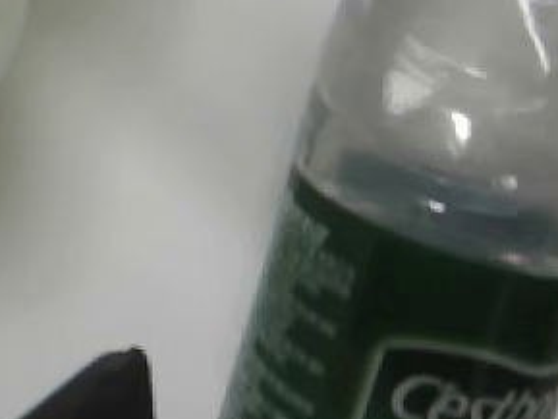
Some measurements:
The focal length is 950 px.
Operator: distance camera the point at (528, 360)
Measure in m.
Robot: 0.143 m.
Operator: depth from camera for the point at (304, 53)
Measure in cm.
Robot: 19.3 cm.
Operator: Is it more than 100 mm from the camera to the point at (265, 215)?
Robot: Yes.
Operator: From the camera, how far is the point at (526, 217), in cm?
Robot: 14.3 cm.
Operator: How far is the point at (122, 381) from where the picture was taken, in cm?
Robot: 11.1 cm.
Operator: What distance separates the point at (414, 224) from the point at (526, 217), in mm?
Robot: 18 mm.
